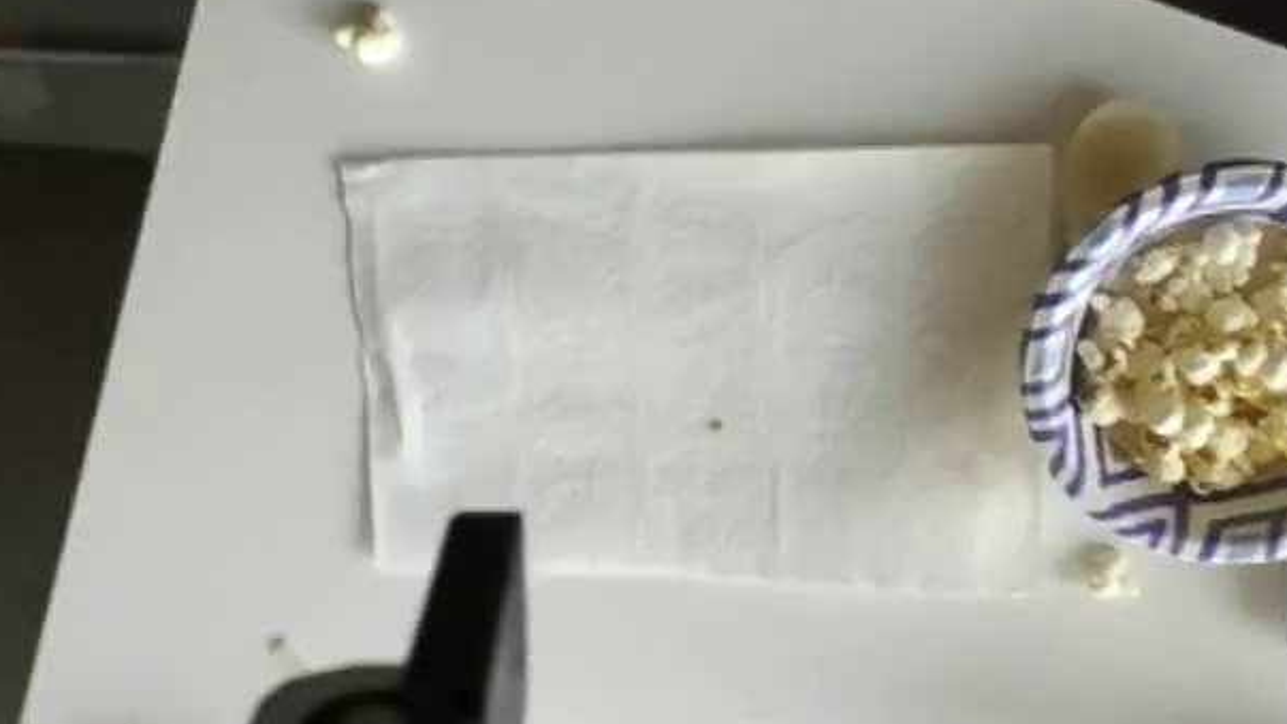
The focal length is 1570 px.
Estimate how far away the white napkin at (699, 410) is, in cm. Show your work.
Real span ≈ 17.6 cm
Edge pixels: (695, 153), (702, 576)
Span in pixels = sqrt((702 - 695)^2 + (576 - 153)^2) = 423 px
Depth = focal length * real span / span in pixels = 1570 * 17.6 / 423 = 65.3 cm
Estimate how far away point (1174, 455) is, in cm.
58.6
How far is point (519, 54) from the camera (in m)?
0.601
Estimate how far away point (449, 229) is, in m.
0.627
